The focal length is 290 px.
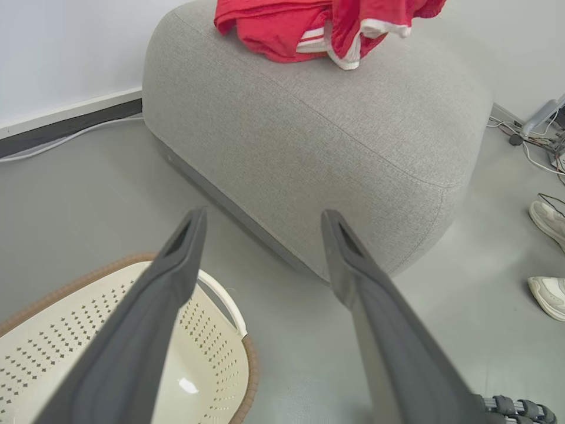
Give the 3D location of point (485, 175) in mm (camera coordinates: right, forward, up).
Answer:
(666, 993, 120)

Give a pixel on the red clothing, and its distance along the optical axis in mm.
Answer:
[312,26], 341 mm

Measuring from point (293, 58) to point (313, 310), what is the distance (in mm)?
393

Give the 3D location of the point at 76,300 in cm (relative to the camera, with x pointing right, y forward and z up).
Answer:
(-21.7, 28.2, -9.3)

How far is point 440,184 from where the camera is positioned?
1.097 feet

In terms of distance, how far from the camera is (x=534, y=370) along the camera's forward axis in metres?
0.59

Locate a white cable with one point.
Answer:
[4,160]

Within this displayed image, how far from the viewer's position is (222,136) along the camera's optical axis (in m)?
0.40

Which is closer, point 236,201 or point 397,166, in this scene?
point 397,166

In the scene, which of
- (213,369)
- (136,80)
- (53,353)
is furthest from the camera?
(136,80)

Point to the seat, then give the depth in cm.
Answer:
(325, 141), 34.0 cm

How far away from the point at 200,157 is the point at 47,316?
0.29 metres

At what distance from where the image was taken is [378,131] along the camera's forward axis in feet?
1.11

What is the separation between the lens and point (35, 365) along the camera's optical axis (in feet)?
0.94

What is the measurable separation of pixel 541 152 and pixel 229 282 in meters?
1.49

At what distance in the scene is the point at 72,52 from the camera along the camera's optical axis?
44.6 cm

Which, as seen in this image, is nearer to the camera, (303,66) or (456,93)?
(303,66)

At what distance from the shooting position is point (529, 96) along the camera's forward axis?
1216mm

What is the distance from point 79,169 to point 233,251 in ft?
1.06

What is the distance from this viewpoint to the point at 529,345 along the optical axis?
0.62 metres
